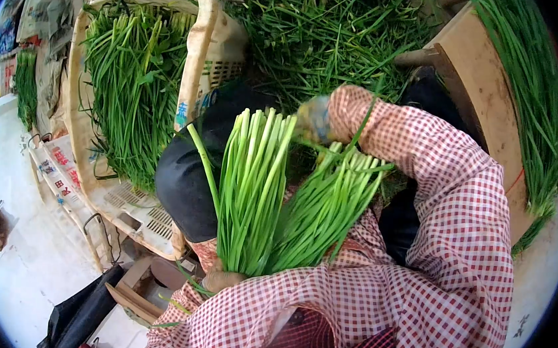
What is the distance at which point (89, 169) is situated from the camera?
19.46 inches

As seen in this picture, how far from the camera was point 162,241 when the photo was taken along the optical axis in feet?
1.750

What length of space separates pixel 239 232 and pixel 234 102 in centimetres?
31.7

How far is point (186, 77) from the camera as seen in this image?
0.865 feet

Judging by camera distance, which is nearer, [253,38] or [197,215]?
[197,215]

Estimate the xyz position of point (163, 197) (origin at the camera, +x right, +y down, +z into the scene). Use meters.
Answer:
(-0.154, 0.034, 0.244)

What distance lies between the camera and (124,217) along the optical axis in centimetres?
88.4

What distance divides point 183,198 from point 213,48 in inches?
10.92

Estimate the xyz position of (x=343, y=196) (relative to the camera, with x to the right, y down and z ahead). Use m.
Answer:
(0.086, 0.030, 0.262)

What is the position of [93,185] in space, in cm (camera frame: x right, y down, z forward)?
(-67.6, 5.6, 51.6)

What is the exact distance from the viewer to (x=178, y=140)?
0.264 metres

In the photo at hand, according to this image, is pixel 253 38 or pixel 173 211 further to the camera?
pixel 253 38

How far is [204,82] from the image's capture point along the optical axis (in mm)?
338

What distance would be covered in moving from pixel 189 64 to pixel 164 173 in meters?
0.167

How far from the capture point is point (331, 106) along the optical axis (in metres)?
0.271

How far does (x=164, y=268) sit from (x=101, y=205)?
361 millimetres

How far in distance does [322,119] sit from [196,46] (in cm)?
22.1

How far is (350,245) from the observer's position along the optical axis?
0.277 meters

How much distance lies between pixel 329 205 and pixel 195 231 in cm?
19.1

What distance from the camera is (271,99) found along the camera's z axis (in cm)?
51.7
